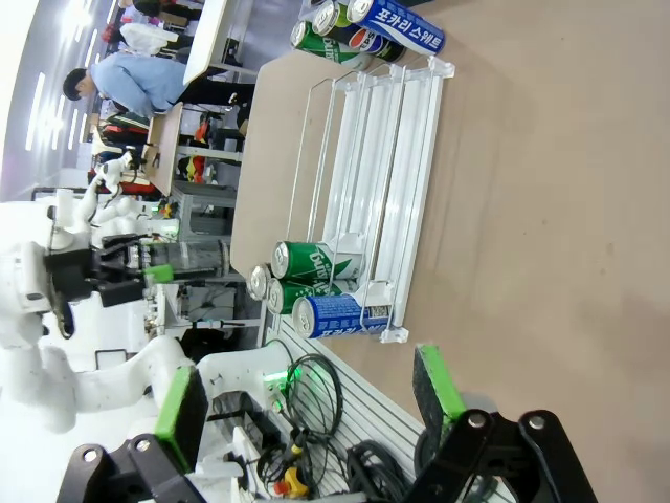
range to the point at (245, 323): 119.5 in
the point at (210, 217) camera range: 119.1 in
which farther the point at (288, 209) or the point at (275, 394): the point at (275, 394)
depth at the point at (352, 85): 23.9 in
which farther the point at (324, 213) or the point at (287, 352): the point at (287, 352)
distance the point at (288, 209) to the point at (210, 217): 95.1 in
